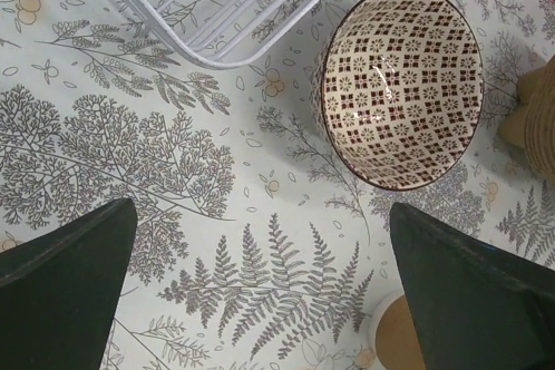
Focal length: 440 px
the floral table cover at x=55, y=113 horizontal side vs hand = Left.
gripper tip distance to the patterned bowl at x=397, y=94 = 19.1 centimetres.
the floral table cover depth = 23.7 centimetres.
